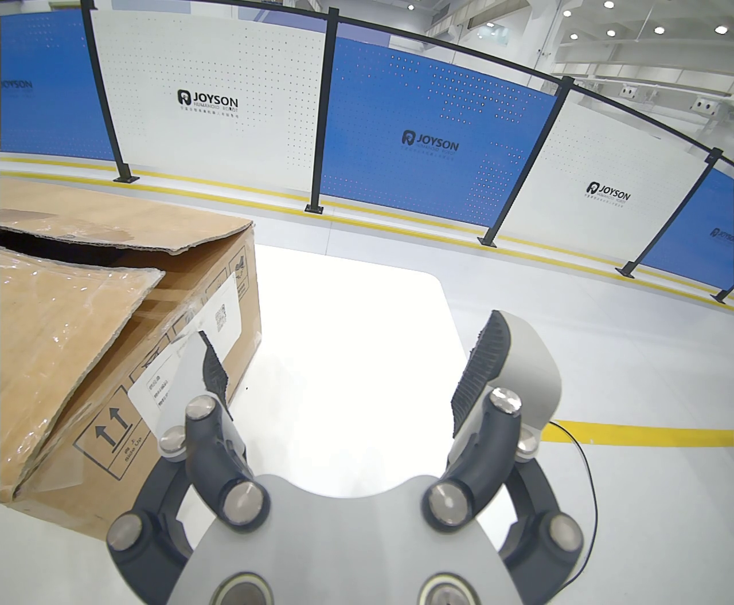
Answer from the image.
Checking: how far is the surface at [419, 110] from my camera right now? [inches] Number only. 71.0
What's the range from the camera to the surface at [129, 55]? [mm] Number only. 1557
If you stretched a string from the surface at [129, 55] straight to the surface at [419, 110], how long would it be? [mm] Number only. 1874
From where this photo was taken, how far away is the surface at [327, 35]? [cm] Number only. 154.7
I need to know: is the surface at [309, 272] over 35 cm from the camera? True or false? true
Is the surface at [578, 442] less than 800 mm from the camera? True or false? false
